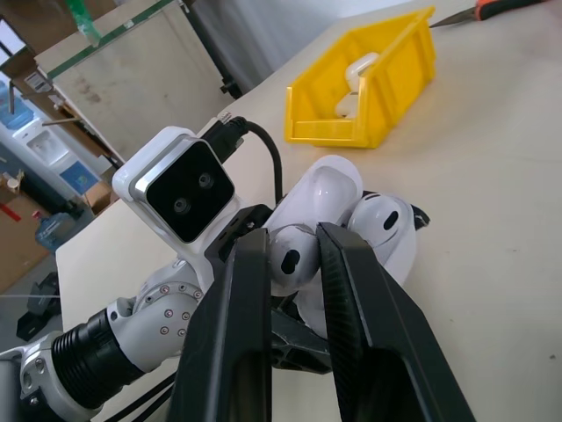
Operator: What's the z-distance of the table stand large plywood crates at <132, 79> from the camera? Give it in m. Digits only.
Robot: 1.050
Operator: What's the z-distance of the surface at <214, 171> from the camera? Give it in m. Digits only.
Robot: 0.180
Operator: What's the z-distance of the surface at <192, 246> from the camera? Give it in m. Digits only.
Robot: 0.183
Operator: What's the z-distance of the earbud at <288, 263> from the camera? Give it in m. Digits only.
Robot: 0.095
Operator: What's the z-distance of the surface at <106, 389> from the camera? Give it in m. Digits only.
Robot: 0.224
Operator: What's the z-distance of the surface at <350, 101> from the camera? Give it in m. Digits only.
Robot: 0.436
Operator: How much greater is the camera distance to the surface at <119, 376> than to the surface at <343, 206>? Give it in m. Digits only.
Robot: 0.105
Operator: What's the depth to the surface at <190, 200>? Give it in m. Digits only.
Robot: 0.175
